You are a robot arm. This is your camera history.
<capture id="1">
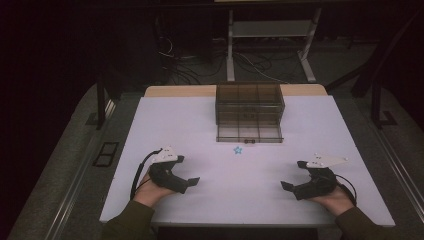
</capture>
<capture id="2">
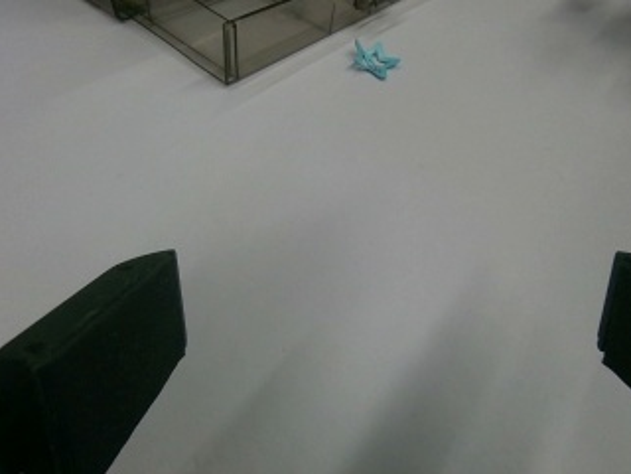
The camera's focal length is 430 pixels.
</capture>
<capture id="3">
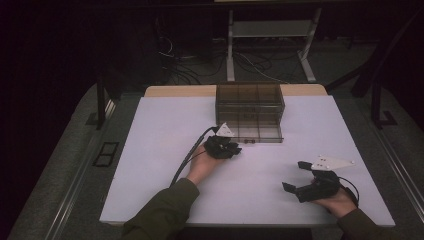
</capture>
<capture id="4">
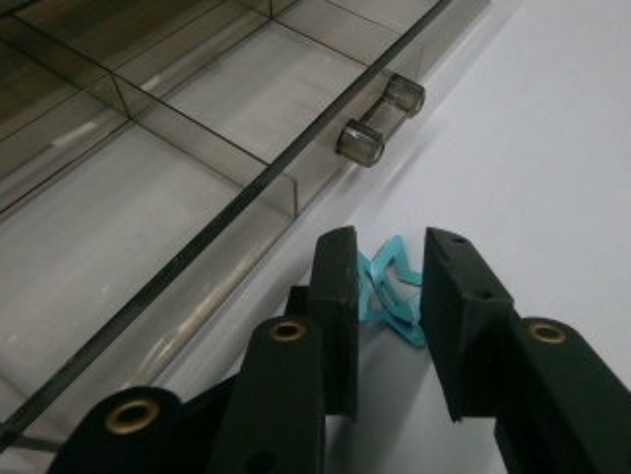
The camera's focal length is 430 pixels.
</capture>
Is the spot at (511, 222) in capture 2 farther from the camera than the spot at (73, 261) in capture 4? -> yes
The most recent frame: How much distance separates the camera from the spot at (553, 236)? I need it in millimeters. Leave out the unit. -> 122
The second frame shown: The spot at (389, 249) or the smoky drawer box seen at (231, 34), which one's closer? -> spot at (389, 249)
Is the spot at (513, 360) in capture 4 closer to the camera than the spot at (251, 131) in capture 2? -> yes
